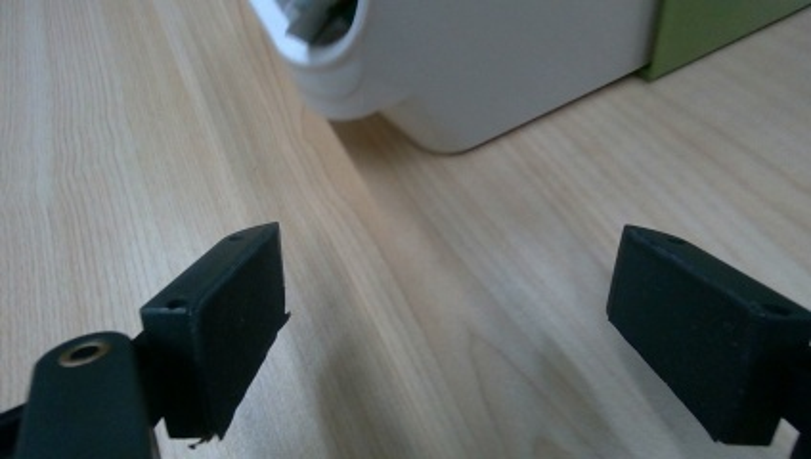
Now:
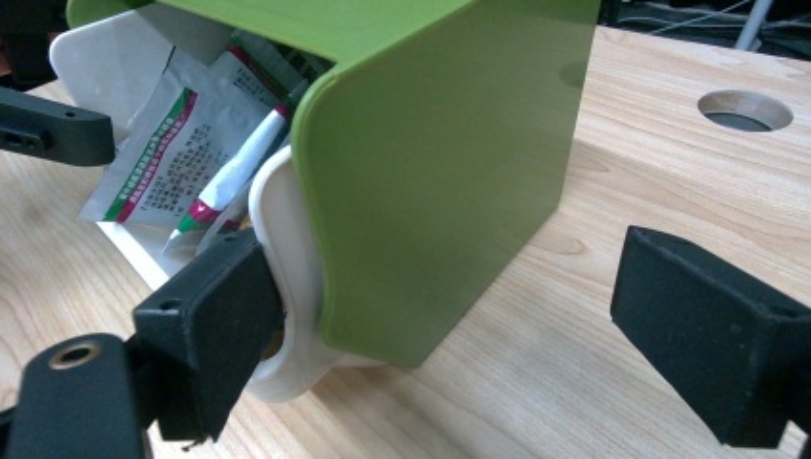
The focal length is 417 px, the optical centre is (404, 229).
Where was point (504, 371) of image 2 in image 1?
[740, 106]
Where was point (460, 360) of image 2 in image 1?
[694, 89]
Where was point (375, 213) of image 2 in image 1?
out of view
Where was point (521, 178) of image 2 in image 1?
out of view
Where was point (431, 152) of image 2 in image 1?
out of view
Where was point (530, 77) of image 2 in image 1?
out of view
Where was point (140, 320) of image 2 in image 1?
on the gripper
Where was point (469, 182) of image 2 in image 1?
out of view
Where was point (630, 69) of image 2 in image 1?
out of view
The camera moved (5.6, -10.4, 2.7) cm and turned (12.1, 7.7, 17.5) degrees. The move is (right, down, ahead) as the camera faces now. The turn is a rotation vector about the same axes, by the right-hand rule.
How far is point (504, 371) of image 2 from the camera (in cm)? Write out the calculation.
In image 1: (740, 106)
Lens distortion: small
Corrected for the turn = (740, 106) rotated by (-12.1, -7.7, -17.5) degrees = (610, 129)
Parallax in y = 129 - 371 = -242 px
Pixels from centre = 129 - 229 = -100 px
Depth = (focal length · move down - pixels from centre · move ahead) / parallax = (417 · (-10.4) - (-100) · 2.7) / (-242) = (-4336.8 - (-270)) / (-242) = -4066.8 / (-242) = 16.8 cm
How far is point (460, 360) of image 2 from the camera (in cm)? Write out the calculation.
In image 1: (694, 89)
Lens distortion: small
Corrected for the turn = (694, 89) rotated by (-12.1, -7.7, -17.5) degrees = (569, 125)
Parallax in y = 125 - 360 = -235 px
Pixels from centre = 125 - 229 = -104 px
Depth = (focal length · move down - pixels from centre · move ahead) / parallax = (417 · (-10.4) - (-104) · 2.7) / (-235) = (-4336.8 - (-280.8)) / (-235) = -4056 / (-235) = 17.3 cm
